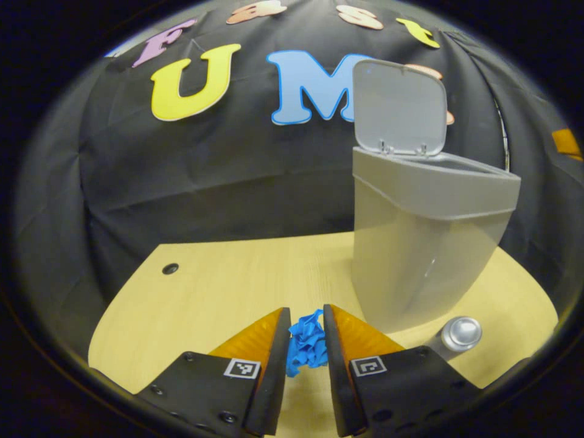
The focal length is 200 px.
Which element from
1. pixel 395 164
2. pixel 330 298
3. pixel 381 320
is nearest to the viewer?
pixel 395 164

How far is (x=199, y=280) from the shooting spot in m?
0.41

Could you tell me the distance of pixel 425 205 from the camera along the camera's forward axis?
0.14 m

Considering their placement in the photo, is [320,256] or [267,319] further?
[320,256]

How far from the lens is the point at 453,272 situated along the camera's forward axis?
6.68 inches

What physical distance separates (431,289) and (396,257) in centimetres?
7.7

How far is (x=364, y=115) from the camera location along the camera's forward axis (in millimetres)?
264

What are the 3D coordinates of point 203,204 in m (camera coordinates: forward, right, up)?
(0.603, -0.296, 0.056)

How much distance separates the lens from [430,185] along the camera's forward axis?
0.13 meters

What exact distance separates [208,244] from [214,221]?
0.331 feet

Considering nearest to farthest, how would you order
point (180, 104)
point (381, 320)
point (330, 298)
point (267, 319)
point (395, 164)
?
point (267, 319), point (395, 164), point (381, 320), point (330, 298), point (180, 104)

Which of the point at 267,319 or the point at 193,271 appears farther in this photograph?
the point at 193,271

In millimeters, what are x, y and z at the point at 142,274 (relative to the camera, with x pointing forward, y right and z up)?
(440, -456, -180)

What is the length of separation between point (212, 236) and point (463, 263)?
2.290 feet

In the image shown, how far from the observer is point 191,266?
0.47 m

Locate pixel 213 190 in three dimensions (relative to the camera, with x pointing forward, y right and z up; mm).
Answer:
(586, -254, 105)

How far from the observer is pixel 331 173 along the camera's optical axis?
0.57 metres

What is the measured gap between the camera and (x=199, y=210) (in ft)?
2.00

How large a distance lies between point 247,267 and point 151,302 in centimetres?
27.4

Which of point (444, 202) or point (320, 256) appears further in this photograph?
point (320, 256)

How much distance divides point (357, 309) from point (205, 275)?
35.8cm

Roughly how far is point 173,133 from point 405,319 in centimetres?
78.8

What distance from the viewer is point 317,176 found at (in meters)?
0.57
